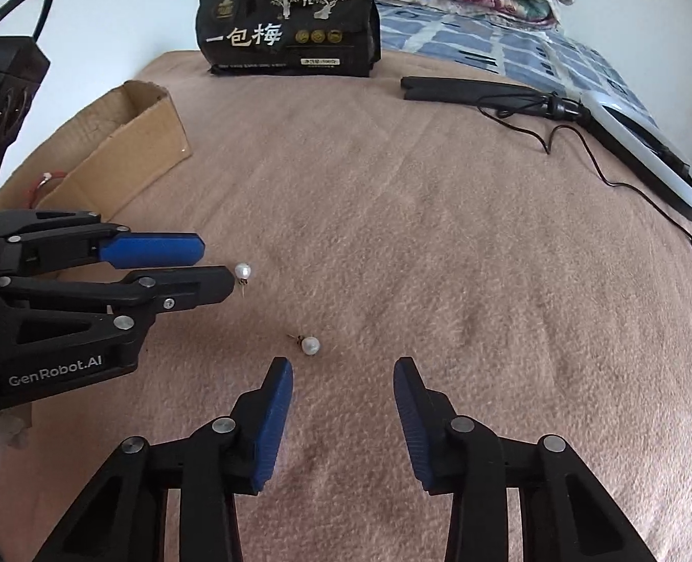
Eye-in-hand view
Estimate how far from the lens the surface at 339,14 is. Round it.
25 cm
Need depth of the surface at 281,270 from the camera. Round it.
17 cm
Need to know how much deeper the surface at 246,88 is than the surface at 182,401. Round it.
18 cm
Which one is closer up, the surface at 261,435 or the surface at 212,319?
The surface at 261,435
Depth reading at the surface at 341,298? Round it.
16 cm
